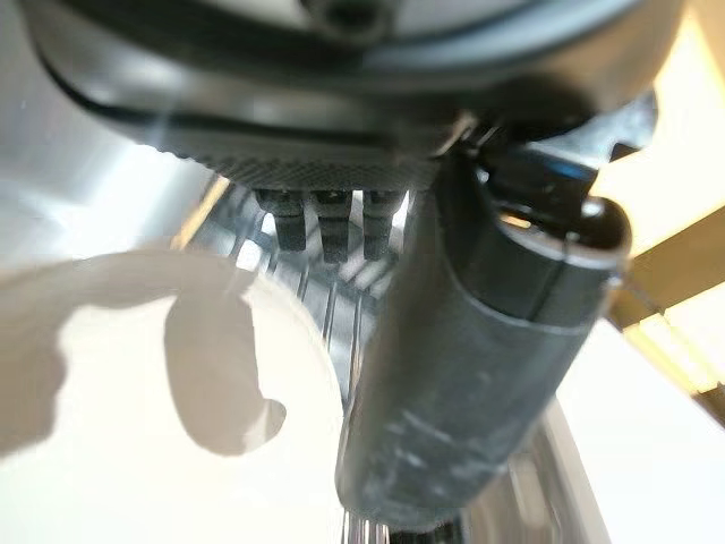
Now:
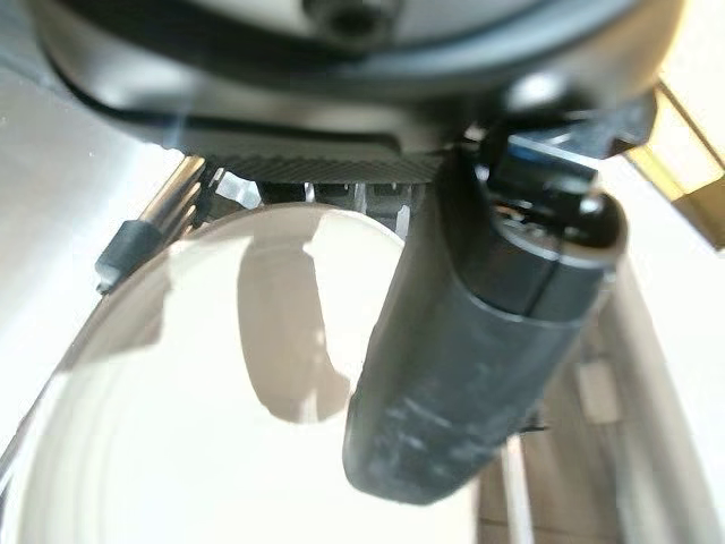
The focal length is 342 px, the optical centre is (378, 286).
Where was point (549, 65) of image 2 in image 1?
on the gripper
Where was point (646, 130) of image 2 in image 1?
on the gripper
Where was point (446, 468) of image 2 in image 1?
on the gripper
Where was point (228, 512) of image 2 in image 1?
out of view
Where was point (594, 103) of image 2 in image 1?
on the gripper
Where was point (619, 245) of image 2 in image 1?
on the gripper
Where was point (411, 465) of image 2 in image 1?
on the gripper
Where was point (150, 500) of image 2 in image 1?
out of view
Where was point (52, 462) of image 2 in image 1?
out of view
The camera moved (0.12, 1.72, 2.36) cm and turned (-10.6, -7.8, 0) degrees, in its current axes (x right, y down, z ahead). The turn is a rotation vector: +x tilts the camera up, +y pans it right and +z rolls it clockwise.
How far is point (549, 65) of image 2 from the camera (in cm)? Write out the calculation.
Same point in image 1: it moves with the camera, so can't triangulate
Depth by eye ≈ 4.4 cm
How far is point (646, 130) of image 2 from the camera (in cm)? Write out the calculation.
Same point in image 1: it moves with the camera, so can't triangulate
Depth by eye ≈ 5.2 cm
